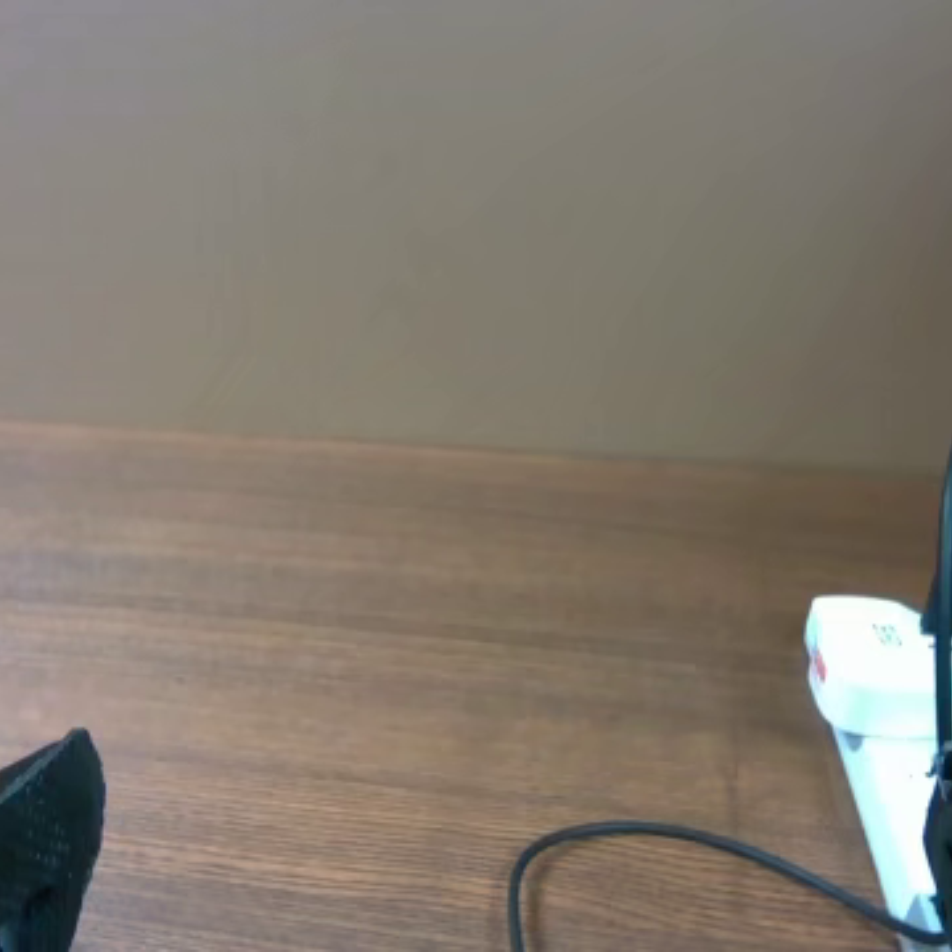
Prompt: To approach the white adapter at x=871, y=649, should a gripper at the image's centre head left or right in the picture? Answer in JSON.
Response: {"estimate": "right"}

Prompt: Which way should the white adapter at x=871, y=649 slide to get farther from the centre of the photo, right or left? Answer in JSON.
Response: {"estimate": "right"}

